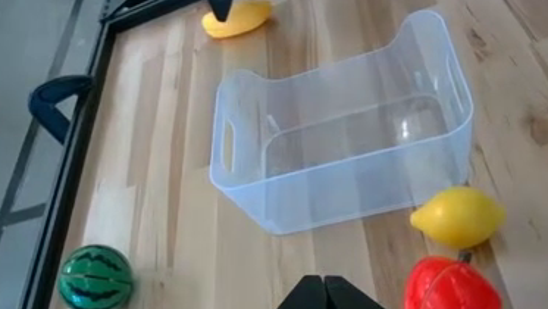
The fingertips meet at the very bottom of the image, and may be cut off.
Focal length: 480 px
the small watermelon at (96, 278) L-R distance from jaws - 17.3 cm left
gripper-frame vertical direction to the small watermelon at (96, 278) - down
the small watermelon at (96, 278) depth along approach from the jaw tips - 26.2 cm
